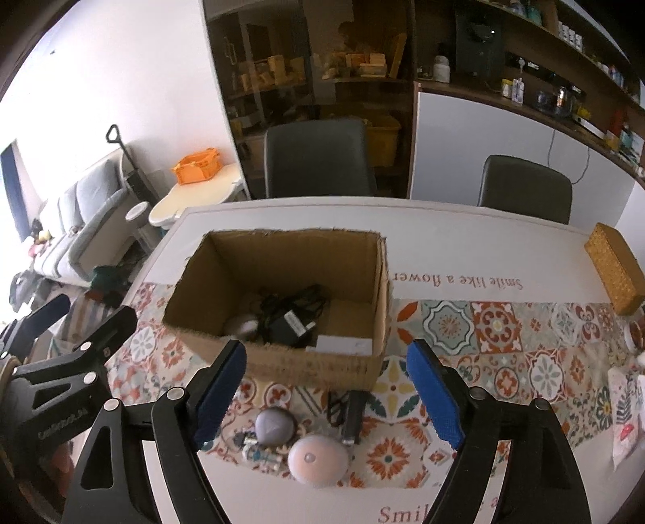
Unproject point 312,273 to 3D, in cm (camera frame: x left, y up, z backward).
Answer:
(1.9, 0.6, -34.2)

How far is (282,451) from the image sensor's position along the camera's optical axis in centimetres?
24.9

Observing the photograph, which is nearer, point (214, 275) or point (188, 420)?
point (188, 420)

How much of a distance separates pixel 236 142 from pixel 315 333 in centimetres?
110.1

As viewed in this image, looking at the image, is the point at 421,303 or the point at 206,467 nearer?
the point at 206,467

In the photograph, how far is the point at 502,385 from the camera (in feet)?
0.904

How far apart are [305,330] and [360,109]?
1.041 meters

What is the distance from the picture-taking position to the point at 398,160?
1102 mm

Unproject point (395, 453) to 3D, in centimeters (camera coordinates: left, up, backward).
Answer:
(-8.7, -22.2, -24.7)

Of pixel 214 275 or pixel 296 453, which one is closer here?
pixel 296 453

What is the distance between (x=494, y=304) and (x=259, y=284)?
0.404 meters

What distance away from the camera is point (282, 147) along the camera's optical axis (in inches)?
31.56

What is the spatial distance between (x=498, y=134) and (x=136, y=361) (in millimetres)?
1337

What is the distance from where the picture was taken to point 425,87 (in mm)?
657

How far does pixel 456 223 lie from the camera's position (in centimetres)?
51.0

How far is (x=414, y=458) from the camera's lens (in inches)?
9.40

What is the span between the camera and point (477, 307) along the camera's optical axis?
1.206 ft

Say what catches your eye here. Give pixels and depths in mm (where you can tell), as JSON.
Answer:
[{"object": "grey rounded gadget", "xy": [275, 421], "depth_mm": 265}, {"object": "woven basket box", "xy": [615, 268]}, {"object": "pale pink round gadget", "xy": [319, 460], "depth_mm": 226}, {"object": "white mouse", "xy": [240, 325], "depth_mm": 346}, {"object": "open cardboard box", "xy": [315, 367], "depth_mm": 222}]
